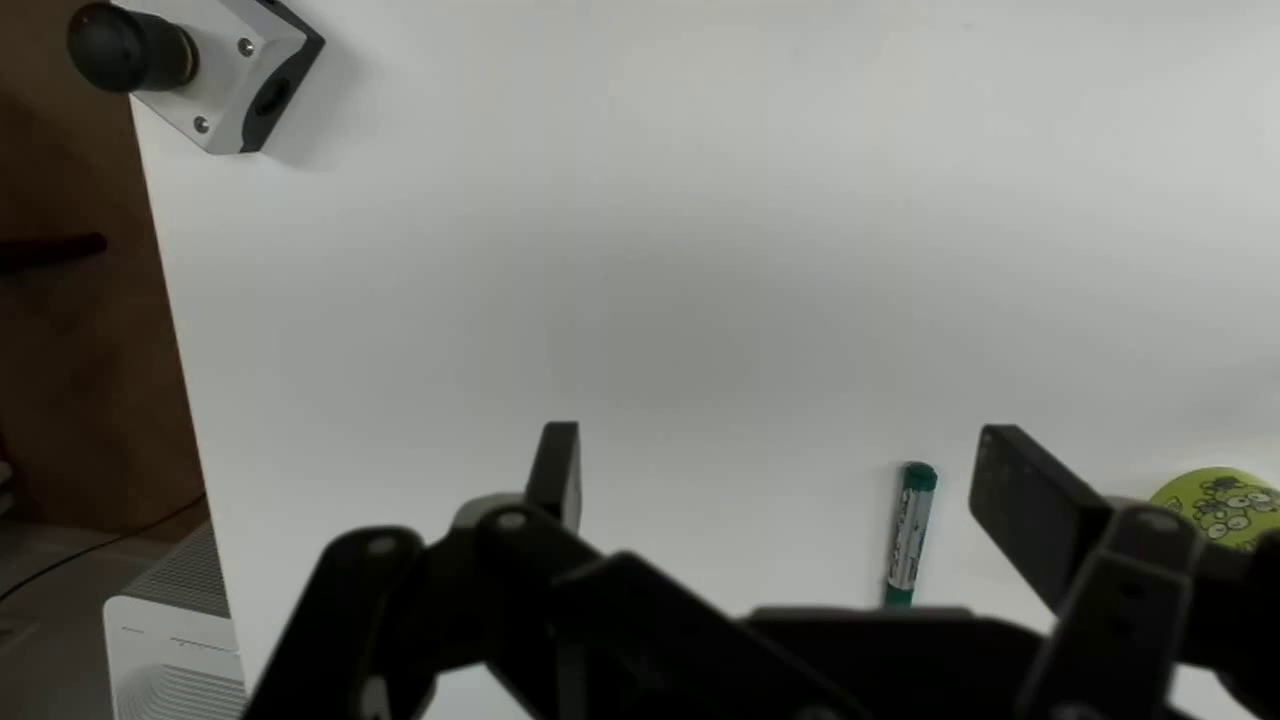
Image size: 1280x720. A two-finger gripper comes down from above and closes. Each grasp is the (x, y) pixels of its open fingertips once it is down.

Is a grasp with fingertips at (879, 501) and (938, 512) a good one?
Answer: Yes

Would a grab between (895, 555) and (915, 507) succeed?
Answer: No

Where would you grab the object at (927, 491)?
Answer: [[876, 529], [934, 533]]

